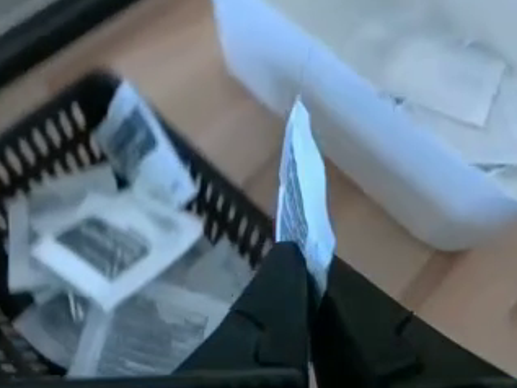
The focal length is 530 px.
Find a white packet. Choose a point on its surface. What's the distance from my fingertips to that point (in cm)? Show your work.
Where the fingertips would meet: at (313, 269), depth ≈ 11.0 cm
White packet: at (131, 137), depth ≈ 23.4 cm
Forward = object depth - fingertip depth = 23.4 - 11.0 = 12.4 cm
Right of the fingertips ≈ -6.9 cm
Down from the fingertips ≈ -3.7 cm
Total distance = √(forward² + right² + down²) = √(12.4² + (-6.9)² + (-3.7)²) = 14.7 cm
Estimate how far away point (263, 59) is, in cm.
25.7
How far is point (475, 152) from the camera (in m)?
0.279
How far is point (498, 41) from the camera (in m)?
0.305
